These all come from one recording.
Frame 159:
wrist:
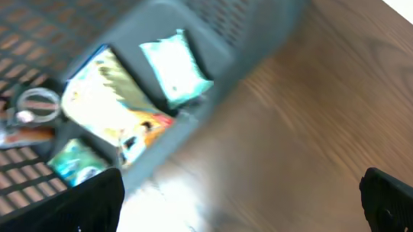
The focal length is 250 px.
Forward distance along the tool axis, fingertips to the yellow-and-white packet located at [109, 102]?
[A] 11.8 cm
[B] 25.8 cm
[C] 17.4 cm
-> [B] 25.8 cm
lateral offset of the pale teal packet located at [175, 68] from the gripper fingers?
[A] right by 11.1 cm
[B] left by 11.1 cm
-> [B] left by 11.1 cm
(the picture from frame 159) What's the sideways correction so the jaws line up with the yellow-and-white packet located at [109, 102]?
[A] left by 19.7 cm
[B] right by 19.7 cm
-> [A] left by 19.7 cm
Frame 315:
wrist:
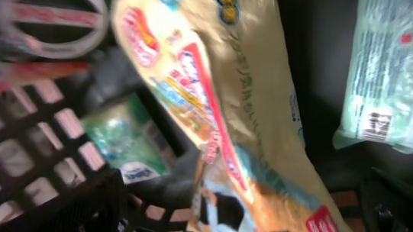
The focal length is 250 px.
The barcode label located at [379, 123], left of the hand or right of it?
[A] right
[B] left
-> [A] right
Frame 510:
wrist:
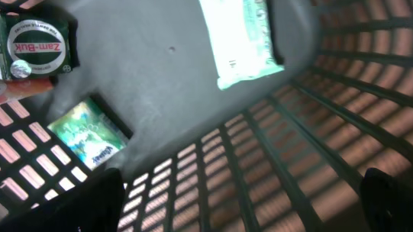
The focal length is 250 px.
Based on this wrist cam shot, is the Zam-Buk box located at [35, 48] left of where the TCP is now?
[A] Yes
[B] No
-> [A] Yes
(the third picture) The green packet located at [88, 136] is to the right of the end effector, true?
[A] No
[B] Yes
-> [A] No
